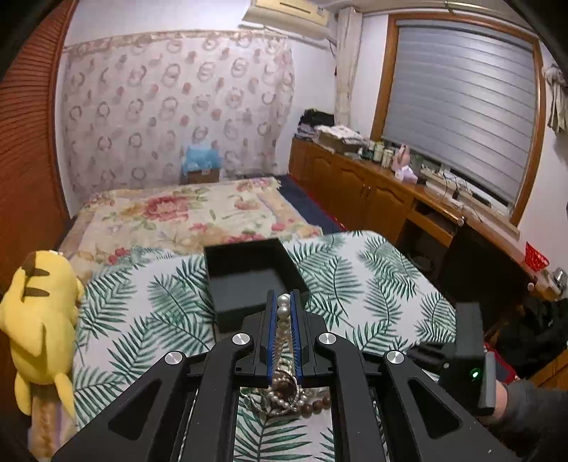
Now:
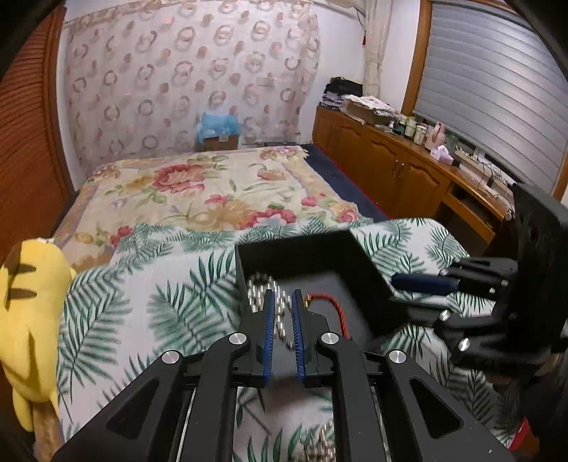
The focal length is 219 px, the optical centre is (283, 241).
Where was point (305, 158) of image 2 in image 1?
[278, 189]
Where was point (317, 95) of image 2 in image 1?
[292, 127]
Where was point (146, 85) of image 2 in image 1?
[136, 118]
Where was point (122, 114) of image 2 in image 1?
[114, 145]
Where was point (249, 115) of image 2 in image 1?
[229, 149]
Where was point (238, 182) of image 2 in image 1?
[217, 212]
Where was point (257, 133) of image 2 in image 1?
[236, 166]
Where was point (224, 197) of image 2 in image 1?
[205, 225]
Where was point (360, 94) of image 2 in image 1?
[332, 124]
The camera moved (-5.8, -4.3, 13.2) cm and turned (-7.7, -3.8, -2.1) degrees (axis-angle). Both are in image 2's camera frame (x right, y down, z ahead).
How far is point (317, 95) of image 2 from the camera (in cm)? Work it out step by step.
In image 1: (292, 127)
Lens distortion: too large to triangulate
Depth by eye ≈ 182.1 cm
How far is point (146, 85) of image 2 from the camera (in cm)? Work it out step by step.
In image 1: (136, 118)
Lens distortion: too large to triangulate
Depth by eye ≈ 114.6 cm
